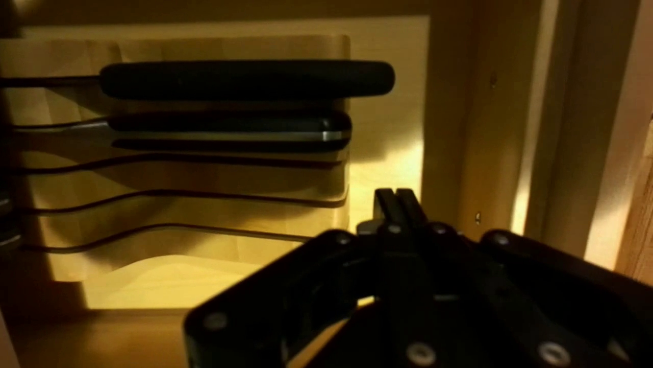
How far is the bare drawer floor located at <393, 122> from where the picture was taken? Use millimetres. About 231 mm.
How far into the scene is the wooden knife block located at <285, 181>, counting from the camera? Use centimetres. 19.8 cm.
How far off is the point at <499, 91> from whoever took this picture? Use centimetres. The point at <499, 91> sits about 18.7 cm away.
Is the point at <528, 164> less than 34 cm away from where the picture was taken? yes
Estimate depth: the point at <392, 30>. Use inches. I'd say 8.4 in.
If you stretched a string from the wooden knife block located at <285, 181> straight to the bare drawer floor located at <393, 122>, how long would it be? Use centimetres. 7.9 cm or so.
